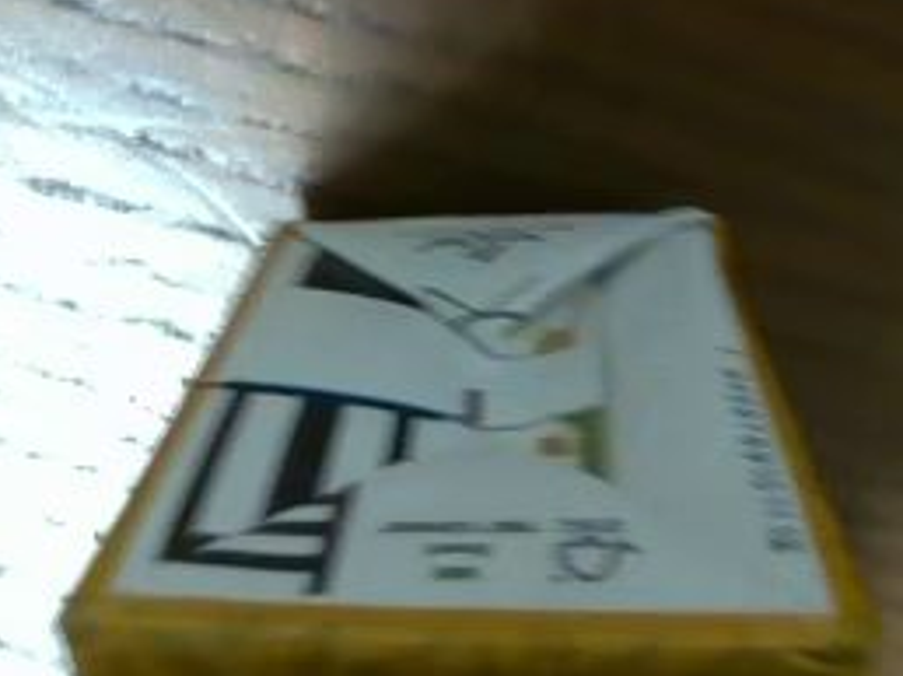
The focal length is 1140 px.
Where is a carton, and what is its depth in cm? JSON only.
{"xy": [470, 621], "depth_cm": 5.3}
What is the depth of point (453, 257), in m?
0.092
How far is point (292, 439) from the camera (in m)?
0.067
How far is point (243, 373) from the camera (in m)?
0.075
